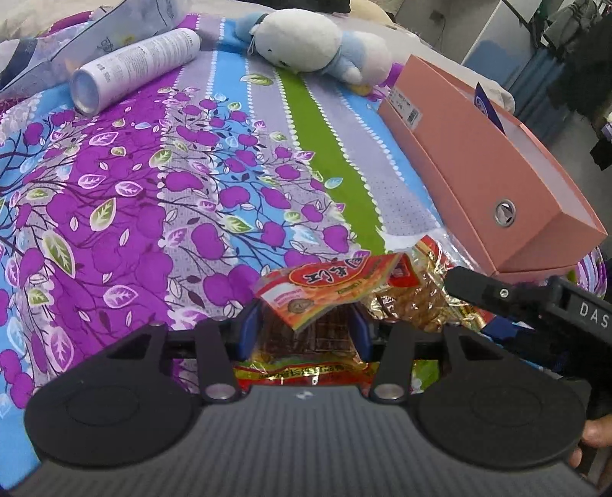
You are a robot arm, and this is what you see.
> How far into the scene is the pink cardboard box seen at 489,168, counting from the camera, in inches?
I'd estimate 9.0 in.
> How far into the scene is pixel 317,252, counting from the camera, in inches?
I'd estimate 7.8 in.
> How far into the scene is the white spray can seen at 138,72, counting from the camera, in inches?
I'd estimate 9.3 in.
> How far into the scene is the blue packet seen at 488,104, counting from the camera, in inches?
I'd estimate 8.7 in.
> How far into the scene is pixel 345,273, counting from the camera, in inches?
I'd estimate 5.2 in.
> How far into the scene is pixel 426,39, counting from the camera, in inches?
I'd estimate 66.7 in.
